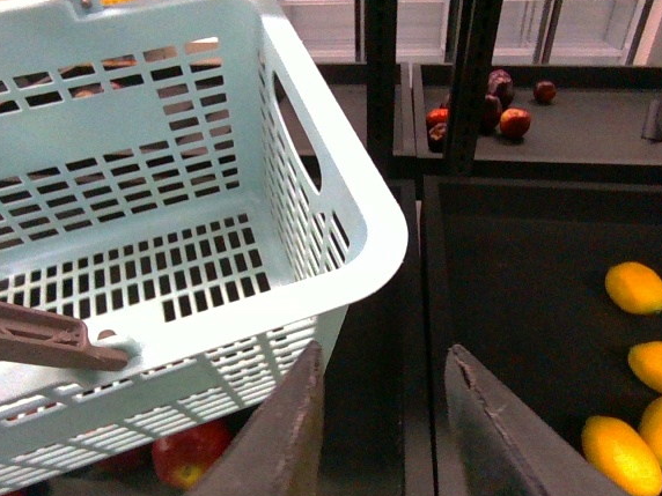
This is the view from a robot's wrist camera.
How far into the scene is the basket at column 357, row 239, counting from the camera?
8.7 inches
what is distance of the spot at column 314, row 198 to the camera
11.3 inches
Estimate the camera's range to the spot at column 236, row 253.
17.2 inches
